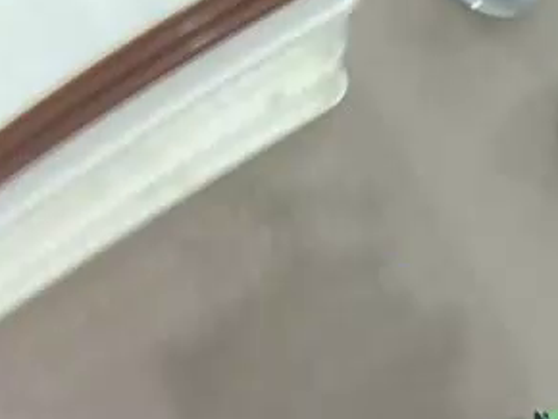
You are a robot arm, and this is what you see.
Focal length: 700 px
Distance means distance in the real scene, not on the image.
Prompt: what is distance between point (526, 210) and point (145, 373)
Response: approx. 0.24 m

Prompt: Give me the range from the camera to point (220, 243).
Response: approx. 0.39 m

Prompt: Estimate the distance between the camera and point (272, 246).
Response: approx. 0.39 m

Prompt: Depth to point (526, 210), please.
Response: approx. 0.38 m

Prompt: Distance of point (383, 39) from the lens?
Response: approx. 0.39 m

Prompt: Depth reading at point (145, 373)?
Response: approx. 0.39 m

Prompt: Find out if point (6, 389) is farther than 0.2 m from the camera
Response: yes

